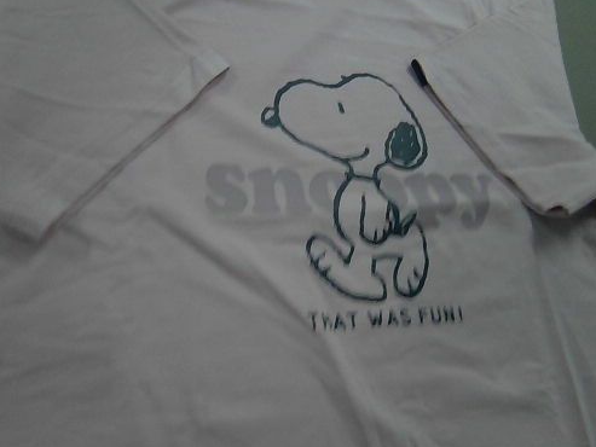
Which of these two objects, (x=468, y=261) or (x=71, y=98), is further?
(x=468, y=261)

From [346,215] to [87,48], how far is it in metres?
0.189

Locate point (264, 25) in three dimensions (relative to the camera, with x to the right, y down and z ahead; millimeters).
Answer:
(-24, -137, 395)

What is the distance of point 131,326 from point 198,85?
0.159m

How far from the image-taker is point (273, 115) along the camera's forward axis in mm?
371

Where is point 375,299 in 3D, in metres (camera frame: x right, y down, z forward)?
(0.048, 0.047, 0.351)

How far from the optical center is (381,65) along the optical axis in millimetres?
420

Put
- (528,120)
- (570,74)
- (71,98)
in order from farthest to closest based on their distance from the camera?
(570,74), (528,120), (71,98)

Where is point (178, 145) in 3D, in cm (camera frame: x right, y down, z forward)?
(-7.2, -4.7, 34.1)

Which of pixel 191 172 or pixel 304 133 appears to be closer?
pixel 191 172

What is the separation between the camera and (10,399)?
0.264 metres

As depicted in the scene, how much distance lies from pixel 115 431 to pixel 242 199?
147 mm

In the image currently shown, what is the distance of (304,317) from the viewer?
330 millimetres

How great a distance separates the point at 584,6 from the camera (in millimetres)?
529

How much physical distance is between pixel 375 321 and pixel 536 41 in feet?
0.993

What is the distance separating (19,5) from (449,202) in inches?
11.89

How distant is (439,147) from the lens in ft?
1.349

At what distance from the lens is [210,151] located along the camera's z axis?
34.6cm

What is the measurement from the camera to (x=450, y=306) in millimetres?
368

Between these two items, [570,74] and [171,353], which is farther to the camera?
[570,74]

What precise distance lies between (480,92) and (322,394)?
0.269 m

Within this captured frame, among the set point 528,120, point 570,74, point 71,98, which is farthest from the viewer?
point 570,74

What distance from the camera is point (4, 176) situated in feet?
0.983
